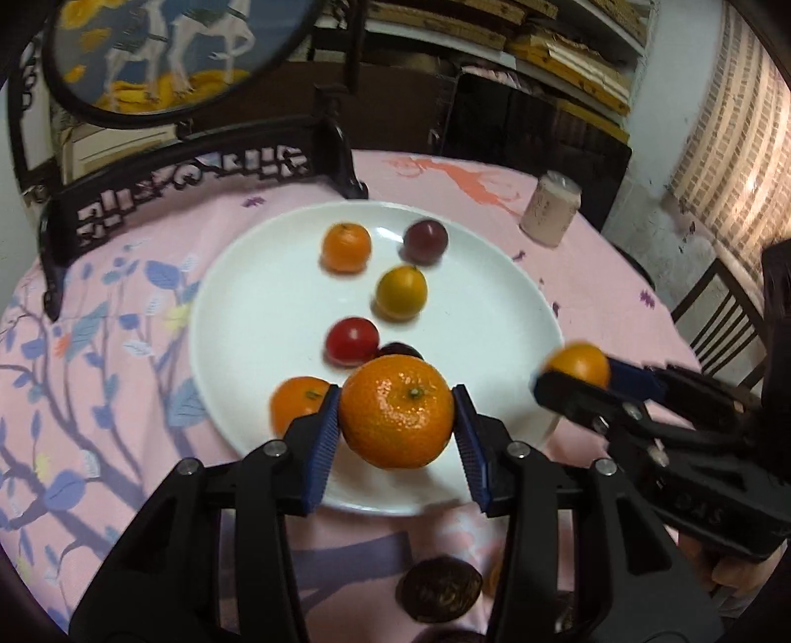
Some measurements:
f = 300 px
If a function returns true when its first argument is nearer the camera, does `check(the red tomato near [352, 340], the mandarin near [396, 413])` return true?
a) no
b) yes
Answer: a
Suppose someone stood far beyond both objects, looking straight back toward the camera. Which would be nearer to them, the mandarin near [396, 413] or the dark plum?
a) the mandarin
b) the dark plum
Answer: b
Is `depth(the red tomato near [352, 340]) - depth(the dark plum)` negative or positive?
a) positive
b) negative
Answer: b
